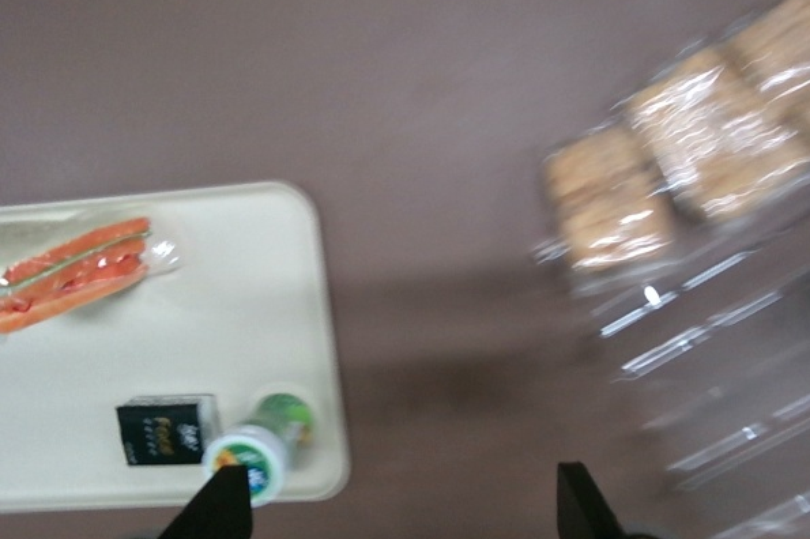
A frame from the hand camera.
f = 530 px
<question>In this wrist-cam shot, is the tray at column 234, row 327 right of the fingers?
(A) Yes (B) No</question>
<answer>B</answer>
<question>The tray at column 234, row 327 — how far ahead of the fingertips along the approach axis?
(A) 5 cm (B) 8 cm (C) 15 cm (D) 28 cm</question>
<answer>D</answer>
